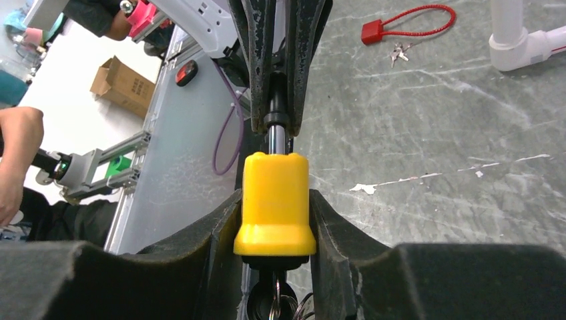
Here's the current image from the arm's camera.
What's the distance to the yellow lock from the camera position?
The camera's distance to the yellow lock comes out to 3.7 inches.
Width of the yellow lock please.
The yellow lock is approximately 0.9 inches in width.
Along its longest axis, how long is the yellow lock?
The overall length of the yellow lock works out to 1.3 inches.
